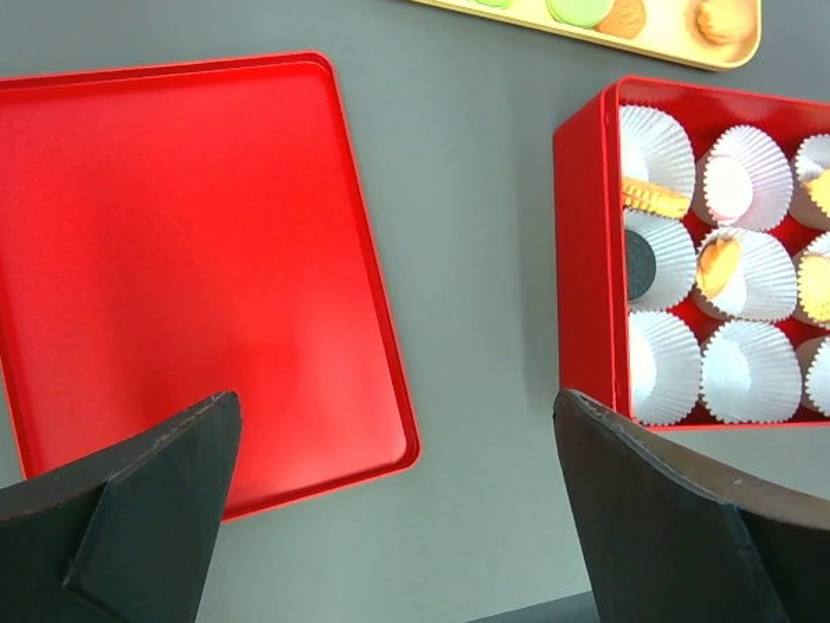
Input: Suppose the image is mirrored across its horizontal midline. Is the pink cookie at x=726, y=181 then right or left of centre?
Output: right
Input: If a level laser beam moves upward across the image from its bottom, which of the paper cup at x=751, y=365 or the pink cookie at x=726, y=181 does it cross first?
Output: the paper cup
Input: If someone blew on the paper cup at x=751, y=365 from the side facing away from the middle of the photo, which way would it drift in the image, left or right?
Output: left
